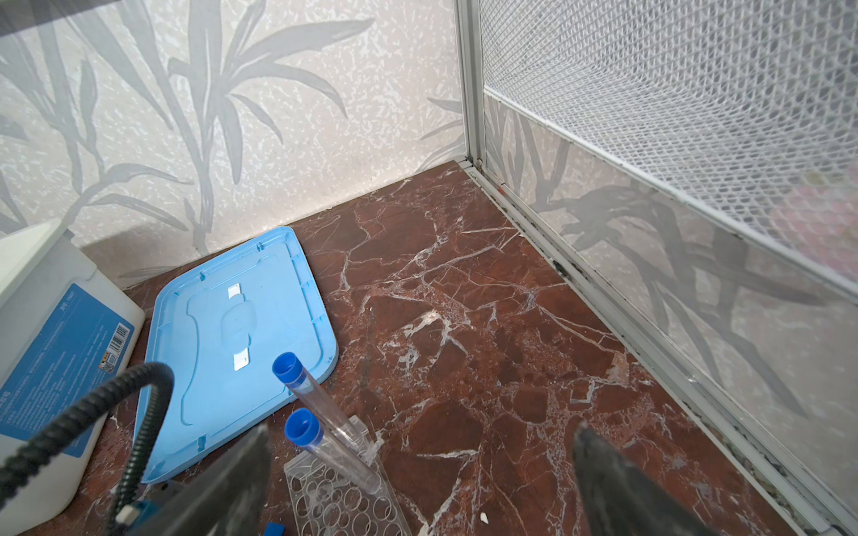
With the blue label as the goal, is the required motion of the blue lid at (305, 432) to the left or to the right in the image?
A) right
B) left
B

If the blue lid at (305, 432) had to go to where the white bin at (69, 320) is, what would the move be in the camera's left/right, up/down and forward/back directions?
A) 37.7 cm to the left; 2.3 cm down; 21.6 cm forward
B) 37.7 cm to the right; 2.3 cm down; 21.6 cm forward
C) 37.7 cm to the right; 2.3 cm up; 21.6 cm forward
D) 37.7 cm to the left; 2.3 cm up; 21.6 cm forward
D

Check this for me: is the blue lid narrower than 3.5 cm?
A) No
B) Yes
B

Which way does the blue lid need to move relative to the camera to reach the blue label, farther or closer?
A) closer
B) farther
B

